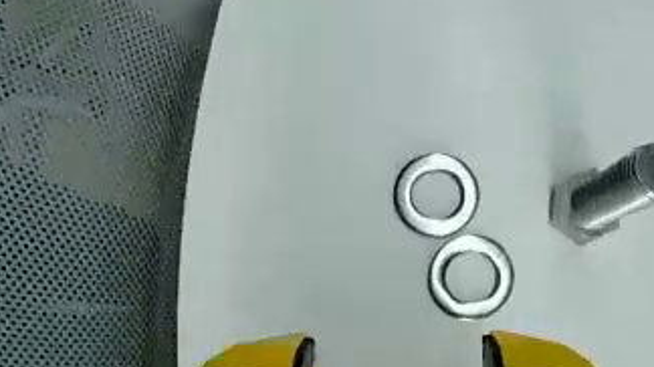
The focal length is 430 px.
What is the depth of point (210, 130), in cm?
20.1
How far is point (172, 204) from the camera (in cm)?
21.6
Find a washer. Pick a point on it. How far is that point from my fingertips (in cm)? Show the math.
Where the fingertips would meet: at (413, 325), depth ~ 12.8 cm
Washer: at (430, 162), depth ~ 18.6 cm
Ahead = object depth - fingertip depth = 18.6 - 12.8 = 5.8 cm
Right of the fingertips ~ 1.2 cm
Down from the fingertips ~ -5.0 cm
Distance = sqrt(ahead**2 + right**2 + down**2) = sqrt(5.8**2 + 1.2**2 + (-5.0)**2) = 7.8 cm
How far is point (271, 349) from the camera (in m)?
0.094
